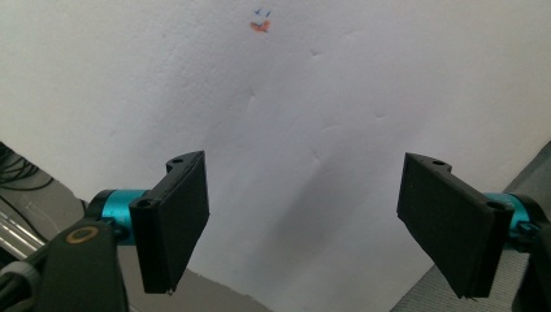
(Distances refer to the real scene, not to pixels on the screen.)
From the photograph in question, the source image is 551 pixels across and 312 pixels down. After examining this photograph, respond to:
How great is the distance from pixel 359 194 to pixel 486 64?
0.083m

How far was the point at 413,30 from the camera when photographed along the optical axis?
0.419ft

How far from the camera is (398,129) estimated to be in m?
0.136

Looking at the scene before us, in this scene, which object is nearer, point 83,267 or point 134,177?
point 83,267

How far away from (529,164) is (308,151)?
0.110 metres

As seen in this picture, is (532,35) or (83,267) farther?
(532,35)

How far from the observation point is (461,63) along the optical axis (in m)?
0.128

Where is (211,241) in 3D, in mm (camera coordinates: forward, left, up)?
(156, 36, -47)

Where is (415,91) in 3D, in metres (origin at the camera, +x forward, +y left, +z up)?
(0.132, -0.066, 0.030)

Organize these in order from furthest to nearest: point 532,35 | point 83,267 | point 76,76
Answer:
point 76,76
point 532,35
point 83,267

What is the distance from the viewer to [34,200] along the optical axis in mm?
856

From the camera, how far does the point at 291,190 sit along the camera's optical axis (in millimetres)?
146

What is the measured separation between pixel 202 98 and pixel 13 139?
11.3cm

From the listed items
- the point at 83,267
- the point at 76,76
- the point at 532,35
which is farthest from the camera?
the point at 76,76

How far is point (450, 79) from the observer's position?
0.426ft

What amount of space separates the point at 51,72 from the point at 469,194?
0.634 ft

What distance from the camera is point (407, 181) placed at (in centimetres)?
10.0

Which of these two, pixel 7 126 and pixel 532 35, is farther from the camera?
pixel 7 126

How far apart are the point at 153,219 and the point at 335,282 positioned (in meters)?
0.119

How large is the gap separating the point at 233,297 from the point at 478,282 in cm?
14.0

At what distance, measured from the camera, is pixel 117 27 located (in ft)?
0.463

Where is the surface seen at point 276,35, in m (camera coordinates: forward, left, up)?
(0.134, 0.000, 0.057)

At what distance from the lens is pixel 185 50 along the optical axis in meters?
0.140
